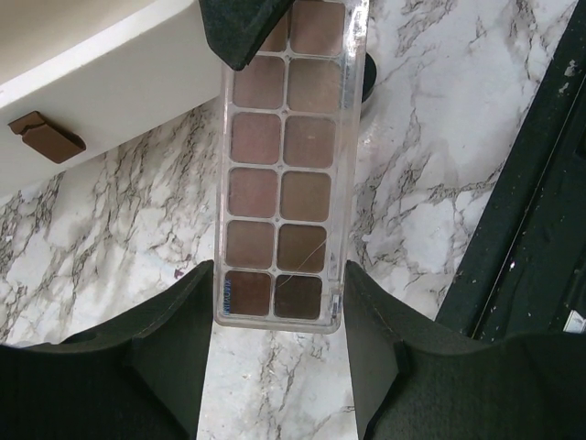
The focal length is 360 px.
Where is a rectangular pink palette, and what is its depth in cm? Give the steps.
Location: (291, 105)
Edges: (221, 157), (354, 167)
Size in pixels = √((354 − 221)² + (167 − 157)²) = 133 px
True size ≈ 5.2 cm
Distance from the camera = focal length × true size / size in pixels = 360 × 5.2 / 133 = 14.1 cm
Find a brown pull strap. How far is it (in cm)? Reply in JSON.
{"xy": [58, 144], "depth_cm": 22.4}
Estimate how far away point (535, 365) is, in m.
0.035
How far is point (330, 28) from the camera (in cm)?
13.4
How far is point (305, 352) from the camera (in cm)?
28.8
